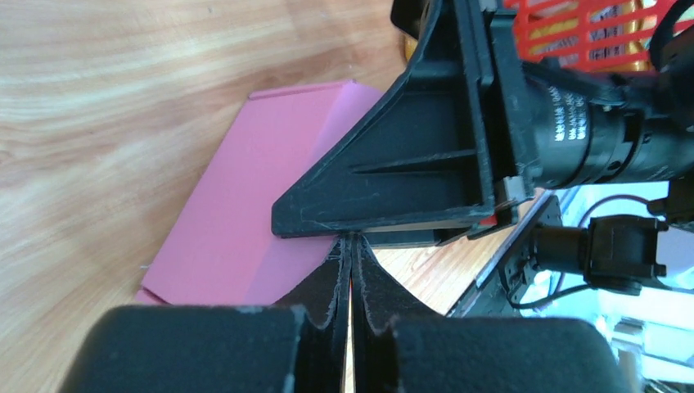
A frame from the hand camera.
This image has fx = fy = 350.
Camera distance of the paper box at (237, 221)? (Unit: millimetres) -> 157 millimetres
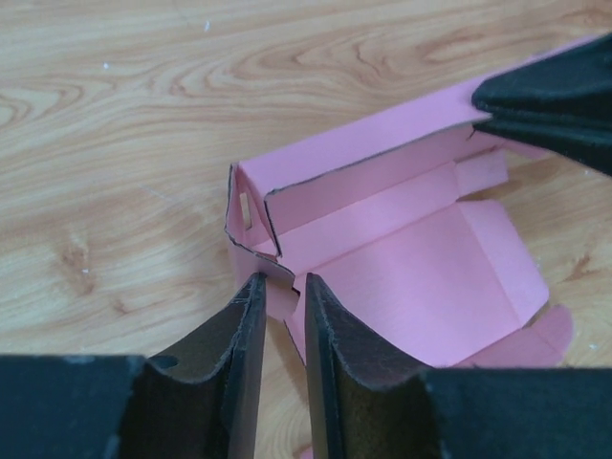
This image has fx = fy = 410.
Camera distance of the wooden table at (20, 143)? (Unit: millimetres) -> 216 millimetres
